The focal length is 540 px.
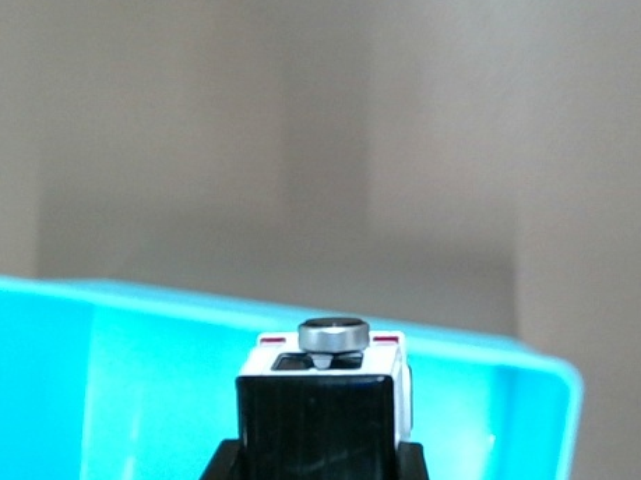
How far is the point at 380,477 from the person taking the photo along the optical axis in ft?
0.410

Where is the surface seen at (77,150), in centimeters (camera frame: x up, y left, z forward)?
(6.1, 16.5, 38.6)

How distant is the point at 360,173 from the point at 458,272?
8.8 cm

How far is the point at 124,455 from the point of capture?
1.219 feet

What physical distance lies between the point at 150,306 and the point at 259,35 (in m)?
0.191

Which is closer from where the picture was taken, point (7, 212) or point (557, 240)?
point (557, 240)

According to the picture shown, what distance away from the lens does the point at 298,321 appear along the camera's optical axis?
28.0 centimetres

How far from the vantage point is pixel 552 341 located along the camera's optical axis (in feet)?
1.070

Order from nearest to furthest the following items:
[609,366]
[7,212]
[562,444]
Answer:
[562,444] < [609,366] < [7,212]

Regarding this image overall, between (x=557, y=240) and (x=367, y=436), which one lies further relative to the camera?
(x=557, y=240)

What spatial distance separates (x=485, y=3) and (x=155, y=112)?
221mm

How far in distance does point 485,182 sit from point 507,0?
0.108 m

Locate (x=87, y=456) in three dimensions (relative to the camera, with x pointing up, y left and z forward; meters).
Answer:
(-0.151, 0.161, 0.375)

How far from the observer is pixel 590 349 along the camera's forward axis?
1.055 feet

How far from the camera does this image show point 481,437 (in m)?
0.330

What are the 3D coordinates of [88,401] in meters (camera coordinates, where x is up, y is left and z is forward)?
(-0.111, 0.158, 0.373)

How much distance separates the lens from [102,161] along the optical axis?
38.2cm

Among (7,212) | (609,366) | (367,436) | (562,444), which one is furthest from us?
(7,212)

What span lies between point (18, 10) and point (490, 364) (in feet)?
1.286

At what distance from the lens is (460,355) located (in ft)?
0.787

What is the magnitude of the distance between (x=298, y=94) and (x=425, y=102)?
0.081 m

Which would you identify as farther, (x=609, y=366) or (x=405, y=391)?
(x=609, y=366)

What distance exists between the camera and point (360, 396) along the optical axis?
0.415 ft
